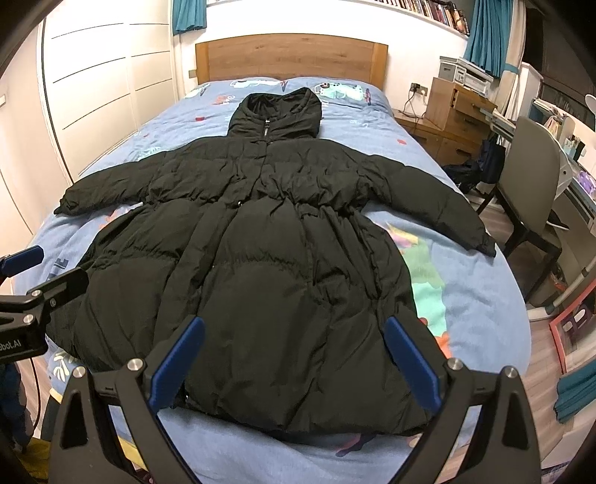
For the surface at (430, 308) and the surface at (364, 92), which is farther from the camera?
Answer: The surface at (364, 92)
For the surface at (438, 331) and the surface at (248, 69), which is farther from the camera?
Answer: The surface at (248, 69)
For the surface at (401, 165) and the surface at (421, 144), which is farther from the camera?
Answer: The surface at (421, 144)
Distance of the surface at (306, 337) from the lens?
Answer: Approximately 8.7 in
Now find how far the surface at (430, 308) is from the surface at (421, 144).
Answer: Approximately 64.9 in
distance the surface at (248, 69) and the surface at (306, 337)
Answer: Approximately 79.3 in
